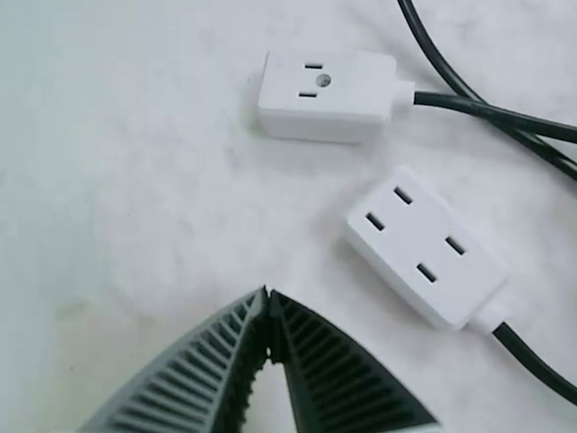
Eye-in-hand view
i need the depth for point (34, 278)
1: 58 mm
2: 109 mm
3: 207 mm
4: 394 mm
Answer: 3
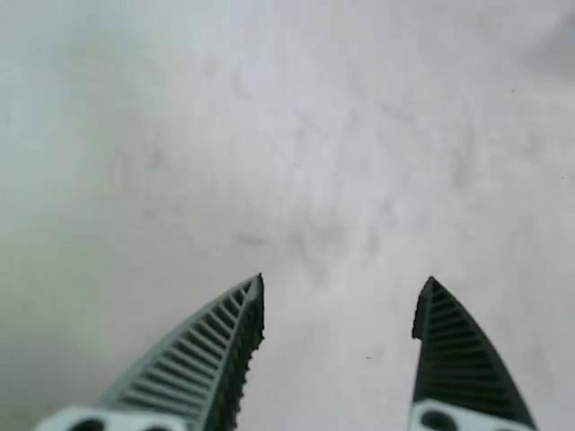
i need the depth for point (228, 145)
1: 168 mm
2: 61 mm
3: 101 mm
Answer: 1
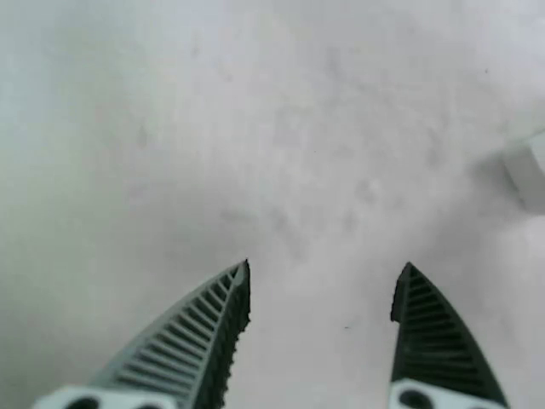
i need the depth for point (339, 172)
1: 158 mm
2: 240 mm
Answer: 1
